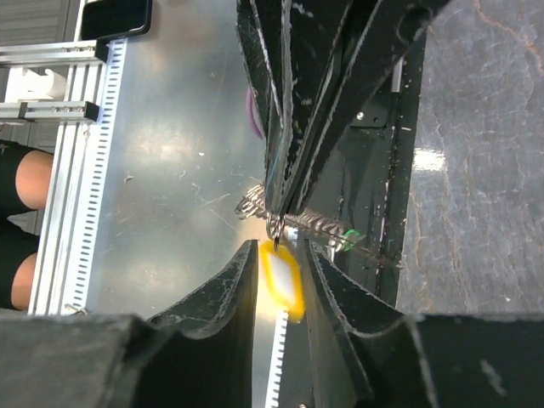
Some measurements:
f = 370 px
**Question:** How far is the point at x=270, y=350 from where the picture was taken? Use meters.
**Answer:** 0.507

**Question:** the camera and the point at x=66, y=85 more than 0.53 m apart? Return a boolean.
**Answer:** true

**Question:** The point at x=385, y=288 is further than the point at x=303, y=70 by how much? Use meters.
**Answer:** 0.369

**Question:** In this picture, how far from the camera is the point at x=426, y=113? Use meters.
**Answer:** 0.470

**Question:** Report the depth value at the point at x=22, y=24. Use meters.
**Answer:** 1.945

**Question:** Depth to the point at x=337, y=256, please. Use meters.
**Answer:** 0.488

